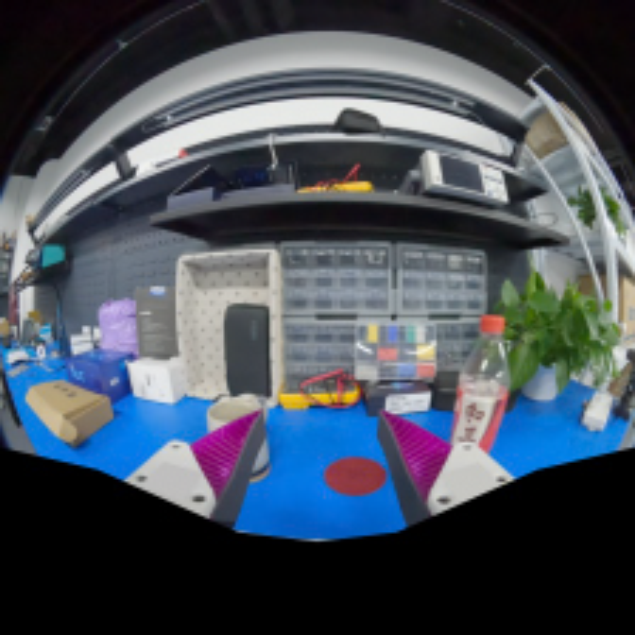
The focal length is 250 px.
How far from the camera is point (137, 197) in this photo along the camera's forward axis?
68.5 cm

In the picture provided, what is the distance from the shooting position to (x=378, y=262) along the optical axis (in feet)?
1.93

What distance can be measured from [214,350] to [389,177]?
2.534ft

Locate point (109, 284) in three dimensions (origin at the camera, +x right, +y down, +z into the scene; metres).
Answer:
(-0.955, -0.142, 0.807)

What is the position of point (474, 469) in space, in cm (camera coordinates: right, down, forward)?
(6.0, 5.9, 6.6)

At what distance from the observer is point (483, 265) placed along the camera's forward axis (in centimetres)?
57.5

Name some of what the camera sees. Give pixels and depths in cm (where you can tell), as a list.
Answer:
- clear plastic bottle (486, 386)
- blue table (313, 432): 42.8 cm
- flat red disc (355, 477): 29.2 cm
- white carton (157, 378): 48.7 cm
- green plant (562, 327)

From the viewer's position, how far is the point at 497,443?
30.7 cm

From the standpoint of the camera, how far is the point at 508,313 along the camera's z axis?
429 millimetres

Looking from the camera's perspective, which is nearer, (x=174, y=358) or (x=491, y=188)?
(x=491, y=188)

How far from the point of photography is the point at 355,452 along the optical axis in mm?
361

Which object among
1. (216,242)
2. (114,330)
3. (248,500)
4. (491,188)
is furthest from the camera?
(216,242)

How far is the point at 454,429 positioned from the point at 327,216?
0.54 metres

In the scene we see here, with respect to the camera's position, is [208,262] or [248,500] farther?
[208,262]

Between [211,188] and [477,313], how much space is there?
2.544ft

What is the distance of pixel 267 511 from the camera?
8.66 inches

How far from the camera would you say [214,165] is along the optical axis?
0.61 metres

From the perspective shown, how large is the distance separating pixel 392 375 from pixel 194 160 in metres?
0.80
